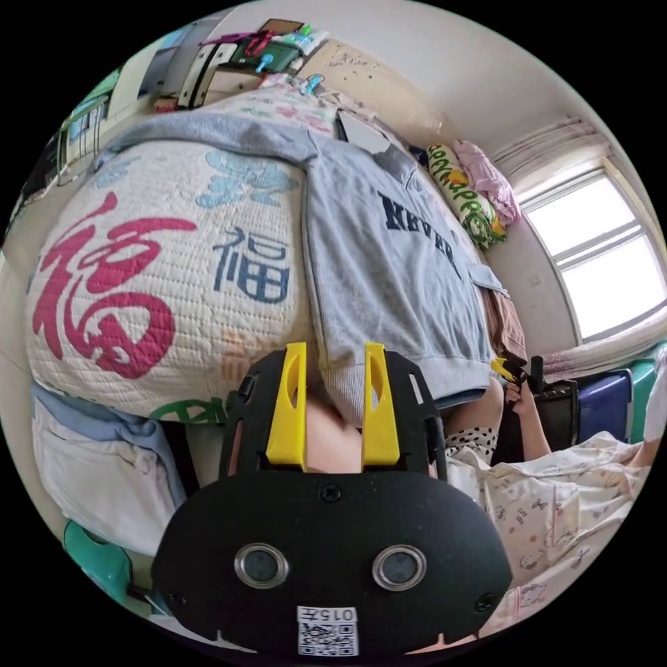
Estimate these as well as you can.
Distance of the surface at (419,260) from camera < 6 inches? nope
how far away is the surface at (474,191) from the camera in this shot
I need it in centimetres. about 88.4 centimetres
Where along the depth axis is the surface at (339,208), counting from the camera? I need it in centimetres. about 25.6 centimetres
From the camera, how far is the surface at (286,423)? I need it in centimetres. about 7.1 centimetres
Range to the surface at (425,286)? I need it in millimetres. about 324 millimetres
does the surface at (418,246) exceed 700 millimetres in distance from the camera nope
